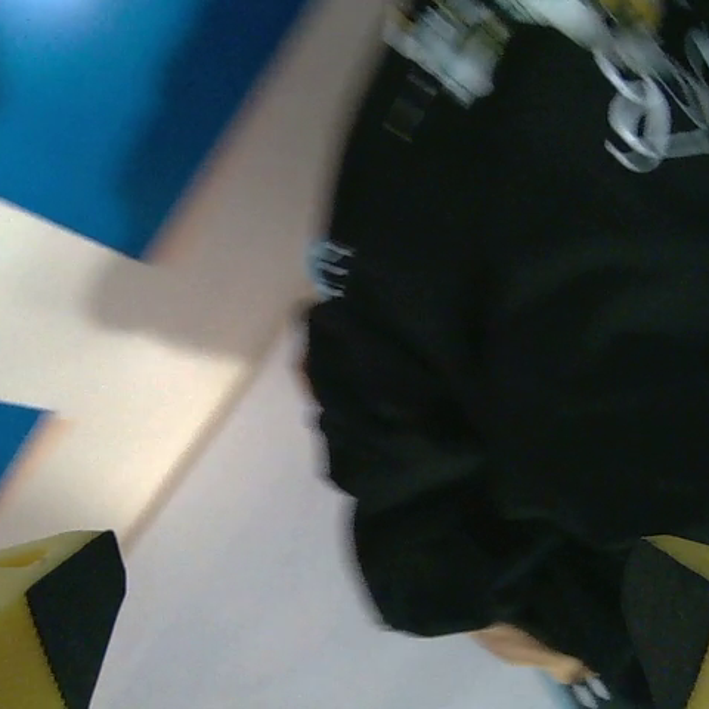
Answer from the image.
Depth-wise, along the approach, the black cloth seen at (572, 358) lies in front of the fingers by 4.0 in.
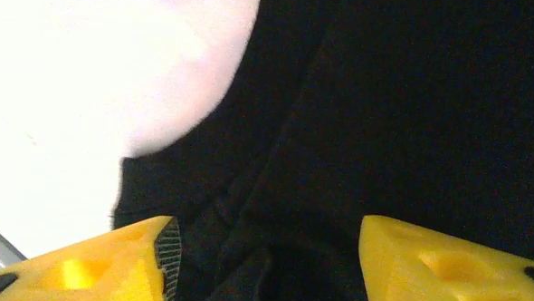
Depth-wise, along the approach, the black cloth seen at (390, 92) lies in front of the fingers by 0.7 in.
